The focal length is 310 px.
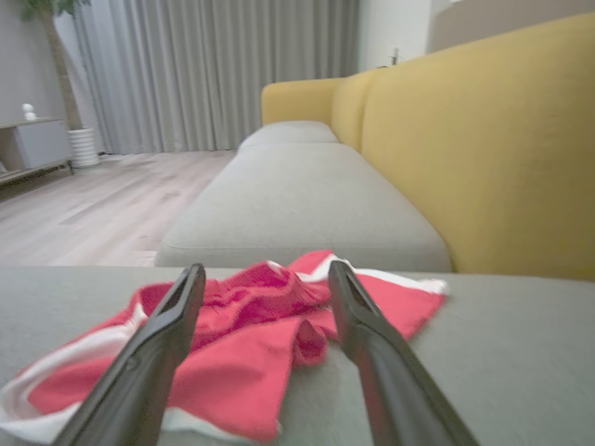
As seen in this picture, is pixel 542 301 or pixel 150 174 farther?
pixel 150 174

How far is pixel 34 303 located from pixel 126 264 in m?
0.917

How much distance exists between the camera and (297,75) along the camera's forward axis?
3381 mm

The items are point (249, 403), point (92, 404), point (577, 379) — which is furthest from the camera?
point (577, 379)

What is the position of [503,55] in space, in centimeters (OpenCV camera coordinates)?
(32.9, -26.8, 53.8)

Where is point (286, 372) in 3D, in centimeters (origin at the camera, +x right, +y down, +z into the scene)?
(-0.7, 9.4, 18.5)

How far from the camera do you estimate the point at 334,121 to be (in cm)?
230.1

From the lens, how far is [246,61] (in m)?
3.311

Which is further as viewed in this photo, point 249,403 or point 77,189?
point 77,189

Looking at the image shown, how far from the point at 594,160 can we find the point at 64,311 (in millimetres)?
672

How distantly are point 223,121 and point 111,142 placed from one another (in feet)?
4.578

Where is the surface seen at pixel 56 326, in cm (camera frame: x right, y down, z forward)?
(-23.7, 10.2, 26.8)

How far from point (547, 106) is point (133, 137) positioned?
155.18 inches

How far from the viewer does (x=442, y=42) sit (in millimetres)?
1442

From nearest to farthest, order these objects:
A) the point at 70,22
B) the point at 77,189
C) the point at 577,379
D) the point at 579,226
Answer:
the point at 577,379 < the point at 579,226 < the point at 77,189 < the point at 70,22

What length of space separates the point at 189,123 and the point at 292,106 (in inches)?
56.44

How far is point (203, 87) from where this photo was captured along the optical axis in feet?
11.108

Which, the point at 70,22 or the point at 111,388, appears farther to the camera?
the point at 70,22

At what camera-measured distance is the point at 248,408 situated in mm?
169

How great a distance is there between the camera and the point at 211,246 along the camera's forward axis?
1.785ft

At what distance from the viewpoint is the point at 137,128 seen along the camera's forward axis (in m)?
3.504

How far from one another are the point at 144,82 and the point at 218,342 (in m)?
3.899

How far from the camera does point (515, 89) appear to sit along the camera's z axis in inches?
18.92
